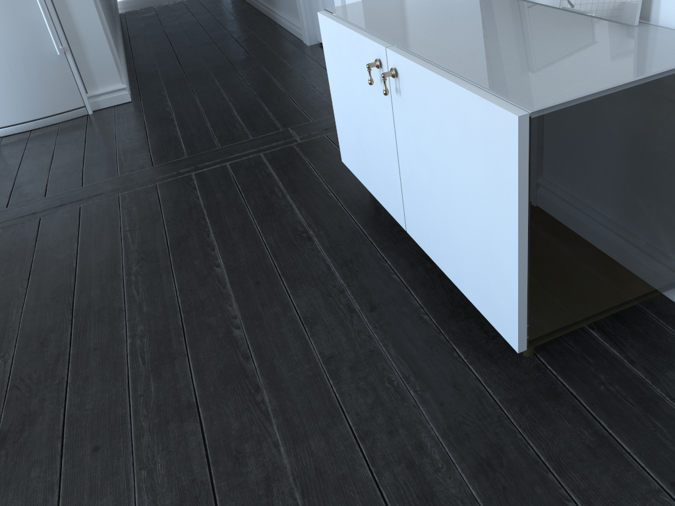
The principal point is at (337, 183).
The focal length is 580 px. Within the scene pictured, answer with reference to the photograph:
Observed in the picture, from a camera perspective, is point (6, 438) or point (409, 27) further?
point (409, 27)

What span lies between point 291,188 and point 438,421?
1322 millimetres

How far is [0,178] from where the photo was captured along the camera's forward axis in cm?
309

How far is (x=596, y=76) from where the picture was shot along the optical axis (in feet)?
25.4

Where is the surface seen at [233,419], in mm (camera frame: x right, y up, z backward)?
(-265, -601, -1480)

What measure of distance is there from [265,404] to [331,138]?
161cm

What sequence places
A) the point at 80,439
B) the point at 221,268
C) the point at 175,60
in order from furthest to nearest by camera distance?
the point at 175,60 → the point at 221,268 → the point at 80,439

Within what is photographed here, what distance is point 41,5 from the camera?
3406 millimetres

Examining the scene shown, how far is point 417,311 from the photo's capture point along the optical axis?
172 cm

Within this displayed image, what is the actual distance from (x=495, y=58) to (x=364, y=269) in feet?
19.4

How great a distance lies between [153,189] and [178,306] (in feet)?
3.02

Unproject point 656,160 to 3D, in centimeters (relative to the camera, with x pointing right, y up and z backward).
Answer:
(475, 35, -866)

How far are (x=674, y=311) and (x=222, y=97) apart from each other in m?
2.82

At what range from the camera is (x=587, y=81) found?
7.82m

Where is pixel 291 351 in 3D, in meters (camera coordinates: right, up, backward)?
(-0.13, -0.48, -1.66)

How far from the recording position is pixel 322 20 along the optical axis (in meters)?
2.07

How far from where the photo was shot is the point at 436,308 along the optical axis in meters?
1.72

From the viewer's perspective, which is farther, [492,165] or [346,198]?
[346,198]

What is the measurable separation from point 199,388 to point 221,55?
3413 millimetres

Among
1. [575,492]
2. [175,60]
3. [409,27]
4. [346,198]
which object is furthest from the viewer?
[409,27]

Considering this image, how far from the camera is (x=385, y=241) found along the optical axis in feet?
6.75

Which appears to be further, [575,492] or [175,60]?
[175,60]

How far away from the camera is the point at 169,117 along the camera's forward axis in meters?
3.51
